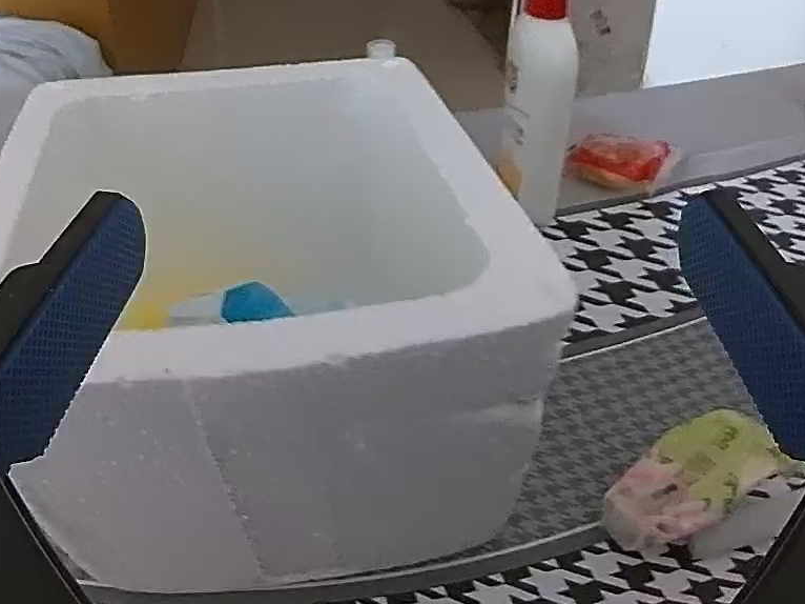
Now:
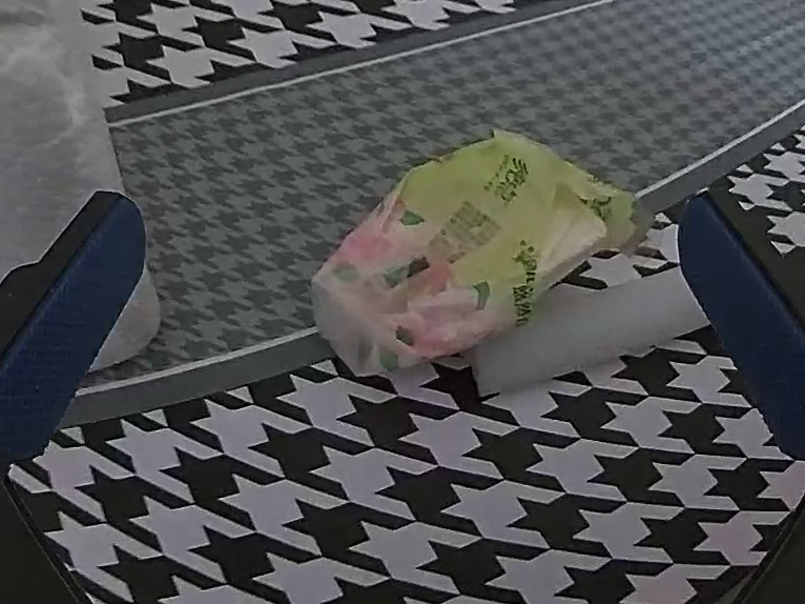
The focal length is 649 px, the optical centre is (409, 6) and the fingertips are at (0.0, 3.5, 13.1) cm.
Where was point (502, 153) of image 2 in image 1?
[723, 422]
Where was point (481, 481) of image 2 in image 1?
out of view
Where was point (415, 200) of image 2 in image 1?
[668, 449]
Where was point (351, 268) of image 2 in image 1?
[629, 490]
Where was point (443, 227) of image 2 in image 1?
[684, 465]
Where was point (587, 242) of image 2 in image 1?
[766, 472]
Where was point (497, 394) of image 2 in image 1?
[701, 558]
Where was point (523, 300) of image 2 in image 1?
[728, 505]
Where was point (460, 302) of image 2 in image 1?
[694, 508]
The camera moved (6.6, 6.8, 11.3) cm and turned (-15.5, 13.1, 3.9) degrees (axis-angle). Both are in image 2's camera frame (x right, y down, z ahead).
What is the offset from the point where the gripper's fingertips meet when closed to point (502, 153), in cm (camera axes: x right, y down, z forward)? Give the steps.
Same point in image 1: (723, 422)
Lens distortion: too large to triangulate
Depth by eye ≈ 17.8 cm
Right of the camera = (x - centre x) × depth / focal length = (502 - 409) × 17.8 / 649 = 2.6 cm
Down from the camera = (y - centre y) × depth / focal length = (153 - 6) × 17.8 / 649 = 4.0 cm
Offset = (right, down, depth) - fingertips = (2.6, 4.0, 17.8) - (0.0, 3.5, 13.1) = (2.6, 0.5, 4.7) cm
Would the fingertips close on that exact spot? no
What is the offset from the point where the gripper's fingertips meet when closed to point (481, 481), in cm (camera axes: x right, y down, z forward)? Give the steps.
Same point in image 1: out of view, so can't triangulate
Depth by eye ≈ 13.0 cm
Right of the camera ≈ 1.8 cm
Down from the camera ≈ 11.9 cm
Offset = (right, down, depth) - fingertips = (1.8, 11.9, 13.0) - (0.0, 3.5, 13.1) = (1.8, 8.4, -0.1) cm
Would the fingertips close on that exact spot? no
